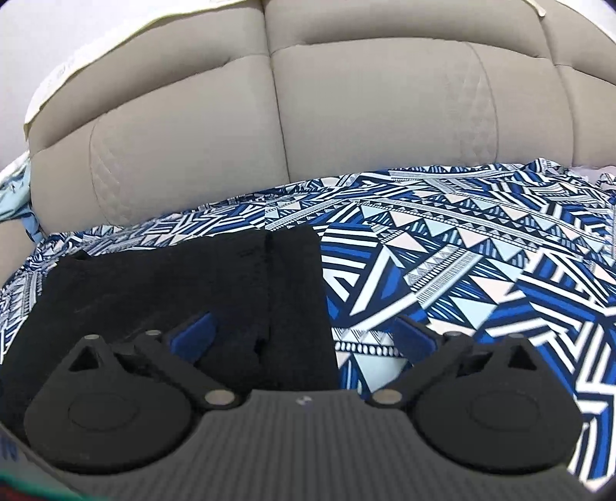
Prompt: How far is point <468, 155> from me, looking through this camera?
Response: 0.41 meters

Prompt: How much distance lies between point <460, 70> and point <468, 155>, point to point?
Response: 0.15 meters

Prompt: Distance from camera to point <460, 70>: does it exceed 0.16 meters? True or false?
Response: true

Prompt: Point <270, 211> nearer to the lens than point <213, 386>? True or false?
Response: false

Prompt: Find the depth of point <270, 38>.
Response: 0.42 meters

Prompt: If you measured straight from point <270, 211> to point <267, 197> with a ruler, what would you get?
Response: 0.09 meters

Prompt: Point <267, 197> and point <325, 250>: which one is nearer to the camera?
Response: point <325, 250>

